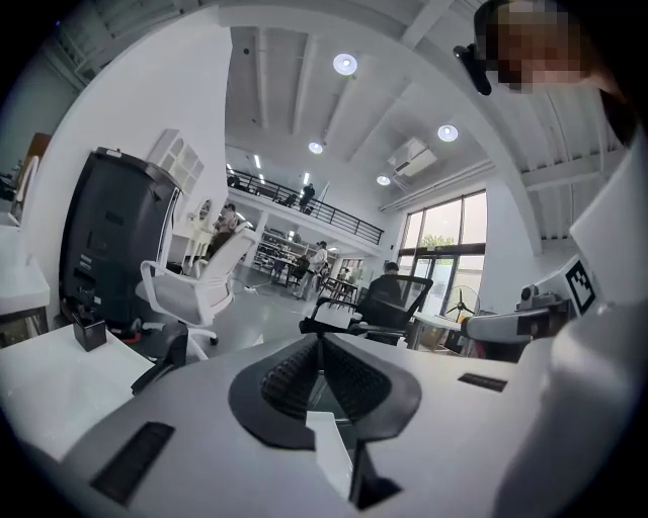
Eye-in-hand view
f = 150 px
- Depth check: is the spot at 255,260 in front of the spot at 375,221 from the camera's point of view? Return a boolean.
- True
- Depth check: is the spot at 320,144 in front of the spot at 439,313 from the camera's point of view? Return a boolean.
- False
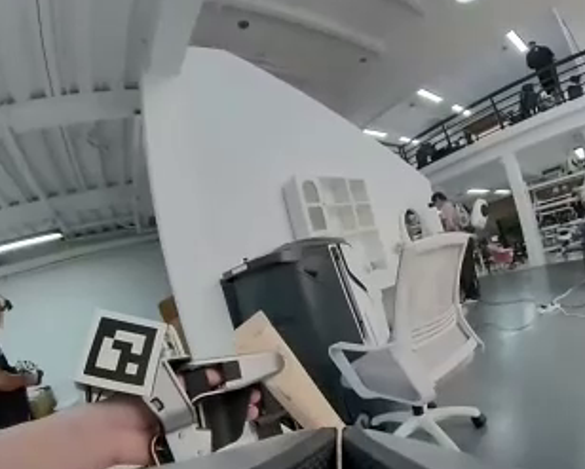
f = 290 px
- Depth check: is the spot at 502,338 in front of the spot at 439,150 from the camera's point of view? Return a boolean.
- True
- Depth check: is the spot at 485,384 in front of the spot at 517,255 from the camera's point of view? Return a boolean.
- True
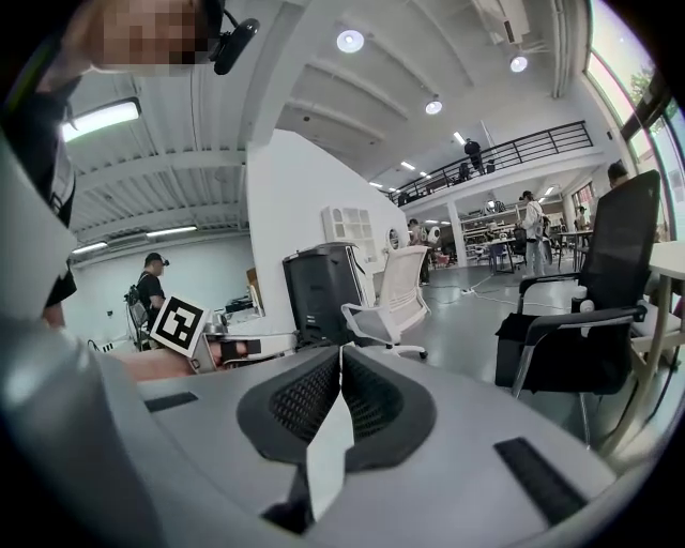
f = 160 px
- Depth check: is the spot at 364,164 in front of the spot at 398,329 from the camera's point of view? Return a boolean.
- False
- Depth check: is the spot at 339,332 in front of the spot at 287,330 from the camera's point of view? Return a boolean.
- True
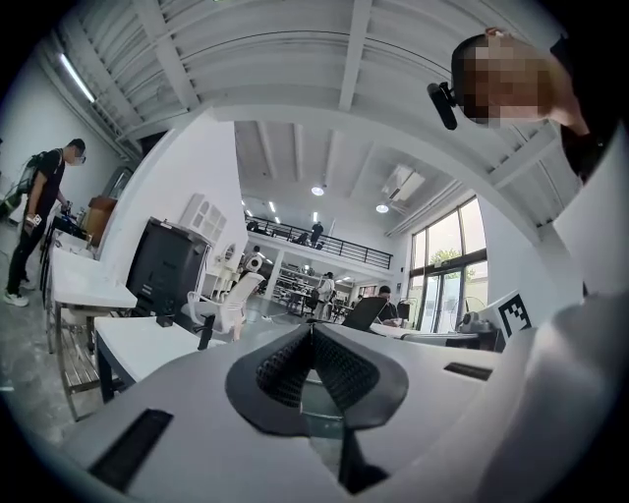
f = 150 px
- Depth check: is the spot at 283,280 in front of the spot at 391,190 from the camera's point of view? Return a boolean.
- False
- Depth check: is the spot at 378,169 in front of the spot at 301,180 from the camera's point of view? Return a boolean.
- True
